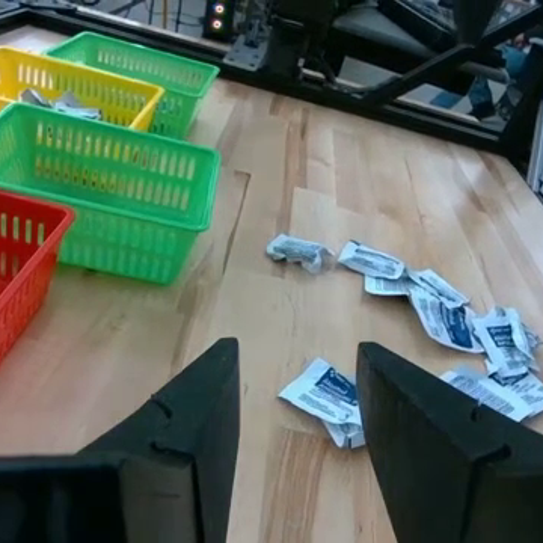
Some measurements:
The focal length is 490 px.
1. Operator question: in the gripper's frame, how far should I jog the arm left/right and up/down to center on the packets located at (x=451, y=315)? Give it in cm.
It's 13.3 centimetres right and 9.7 centimetres down in the gripper's frame.
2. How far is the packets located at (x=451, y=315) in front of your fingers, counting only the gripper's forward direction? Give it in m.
It's 0.236 metres.
